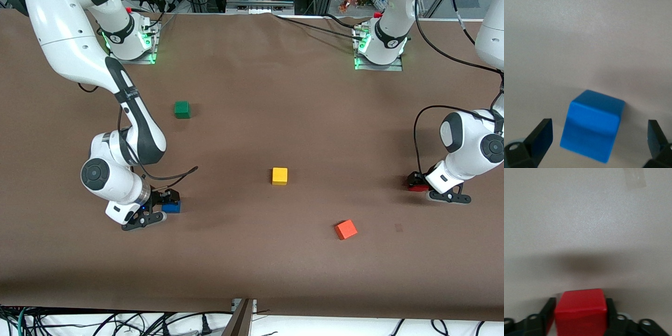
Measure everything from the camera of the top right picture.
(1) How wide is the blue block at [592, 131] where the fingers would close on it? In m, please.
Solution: Around 0.048m, I'd say.
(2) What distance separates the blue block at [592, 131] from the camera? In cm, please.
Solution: Its depth is about 15.4cm.
